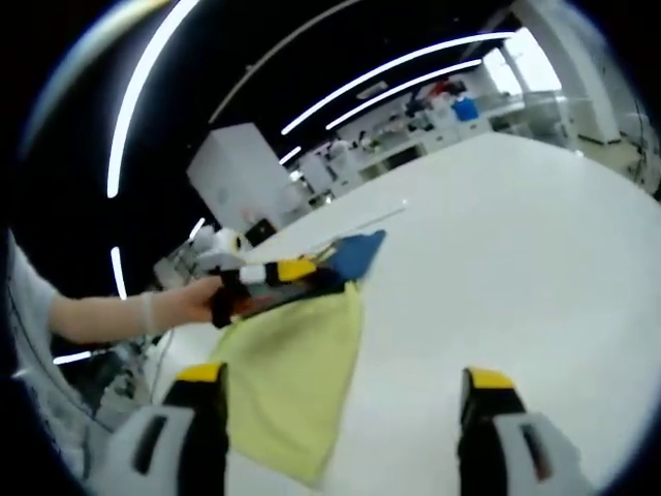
Prompt: how far away is the table at (516, 238) from the camera in this shot
A. 36.3 centimetres
B. 18.4 centimetres
Response: B. 18.4 centimetres

Prompt: Estimate depth: the yellow sheet at (294, 382).
A. 20.8 centimetres
B. 38.4 centimetres
Response: A. 20.8 centimetres

Prompt: how much further back is the spot at (170, 375) compared to the spot at (428, 227)
A. 55.8 centimetres
B. 122.2 centimetres
C. 11.6 centimetres
D. 25.5 centimetres
Response: C. 11.6 centimetres

Prompt: Is the distance from the camera to the spot at (248, 307) greater than the distance to the strip at (390, 214)?
A. No
B. Yes
Response: A. No

